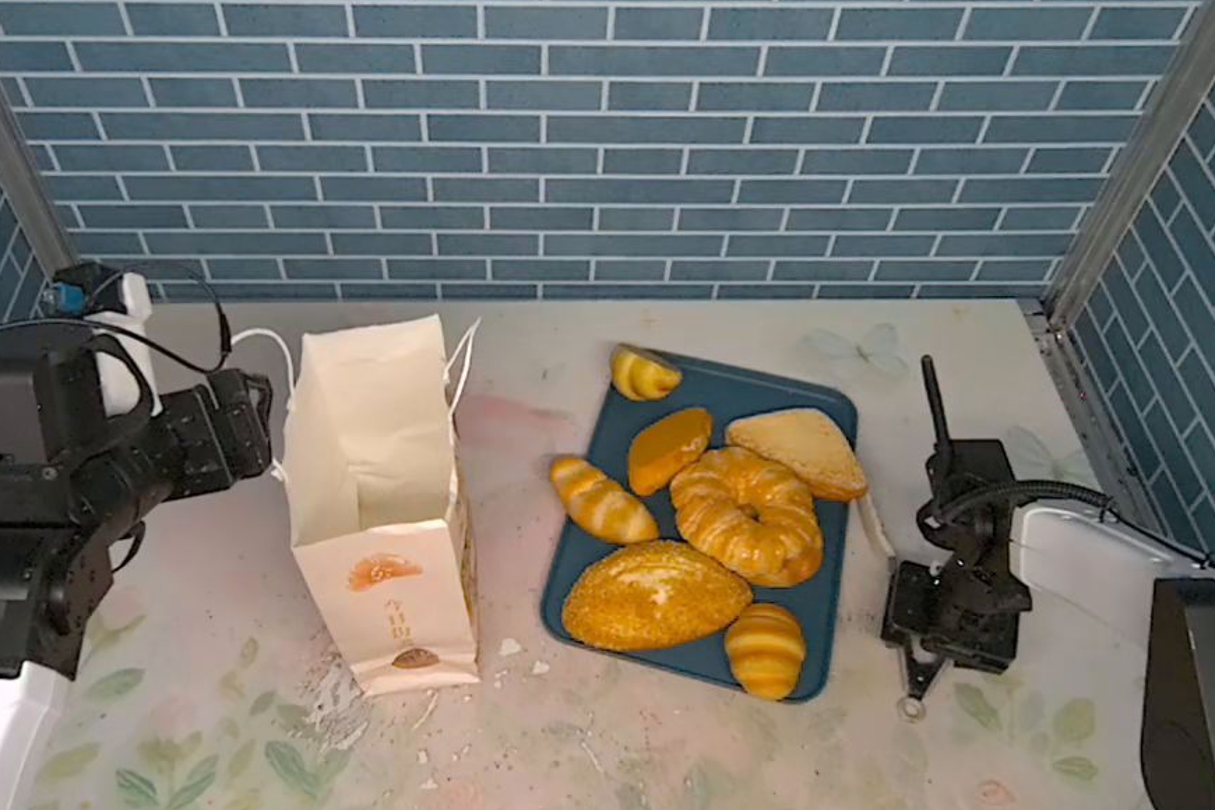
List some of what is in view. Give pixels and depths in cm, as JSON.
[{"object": "small striped croissant", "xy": [767, 647], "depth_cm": 91.0}]
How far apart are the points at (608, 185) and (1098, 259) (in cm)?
59.3
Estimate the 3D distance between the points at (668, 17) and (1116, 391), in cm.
68.3
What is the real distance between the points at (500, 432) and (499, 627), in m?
0.242
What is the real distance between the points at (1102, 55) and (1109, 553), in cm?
64.8
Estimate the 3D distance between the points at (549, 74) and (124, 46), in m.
0.424
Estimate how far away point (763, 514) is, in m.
0.986
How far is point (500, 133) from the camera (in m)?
1.107
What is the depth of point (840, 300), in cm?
127.8
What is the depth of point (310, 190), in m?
1.164
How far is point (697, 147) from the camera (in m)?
1.111
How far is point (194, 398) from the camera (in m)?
0.601
